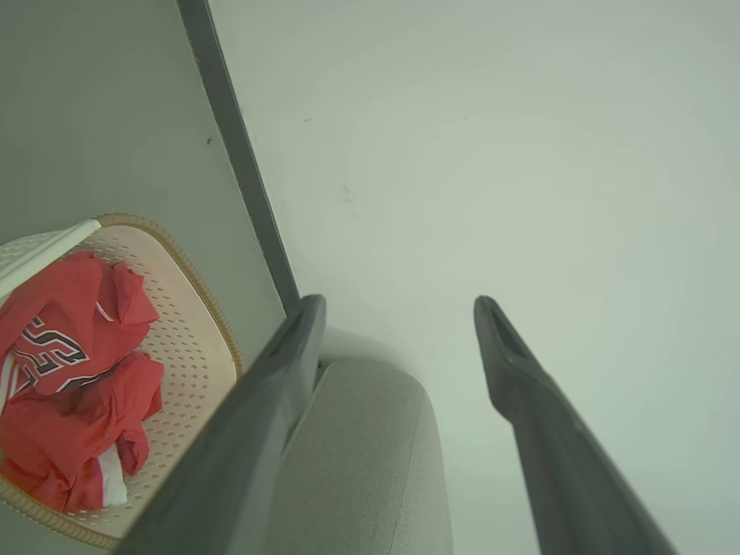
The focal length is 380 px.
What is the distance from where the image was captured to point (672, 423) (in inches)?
27.57

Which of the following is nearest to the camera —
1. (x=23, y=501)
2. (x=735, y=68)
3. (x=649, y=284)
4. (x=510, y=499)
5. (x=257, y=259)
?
(x=23, y=501)

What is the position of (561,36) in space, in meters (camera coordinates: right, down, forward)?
(0.255, -0.322, 0.482)

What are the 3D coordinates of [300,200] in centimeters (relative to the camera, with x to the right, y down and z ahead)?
(-12.8, -14.6, 72.3)

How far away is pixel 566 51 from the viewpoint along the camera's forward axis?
487mm

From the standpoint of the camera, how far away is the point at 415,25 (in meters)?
0.528

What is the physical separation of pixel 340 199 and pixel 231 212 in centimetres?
21.0

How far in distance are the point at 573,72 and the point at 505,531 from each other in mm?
1213

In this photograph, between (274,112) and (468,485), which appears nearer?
(274,112)

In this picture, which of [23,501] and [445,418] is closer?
[23,501]

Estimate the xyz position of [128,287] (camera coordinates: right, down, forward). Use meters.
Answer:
(-0.243, 0.010, 0.390)

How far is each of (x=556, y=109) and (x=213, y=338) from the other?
56.7cm

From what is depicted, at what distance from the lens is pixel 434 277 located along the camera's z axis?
71.5cm

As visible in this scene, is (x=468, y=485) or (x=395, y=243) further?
(x=468, y=485)

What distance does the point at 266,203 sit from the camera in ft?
2.452

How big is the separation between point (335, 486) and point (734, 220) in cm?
74.3

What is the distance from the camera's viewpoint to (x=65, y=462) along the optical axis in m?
0.351

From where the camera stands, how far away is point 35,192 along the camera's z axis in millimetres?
420

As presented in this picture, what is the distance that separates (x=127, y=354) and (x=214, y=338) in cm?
9.8

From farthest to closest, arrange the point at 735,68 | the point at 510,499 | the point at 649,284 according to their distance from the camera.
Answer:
1. the point at 510,499
2. the point at 649,284
3. the point at 735,68

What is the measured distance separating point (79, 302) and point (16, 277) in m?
0.103

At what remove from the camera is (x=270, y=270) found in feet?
2.705

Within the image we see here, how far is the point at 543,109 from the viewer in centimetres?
52.8
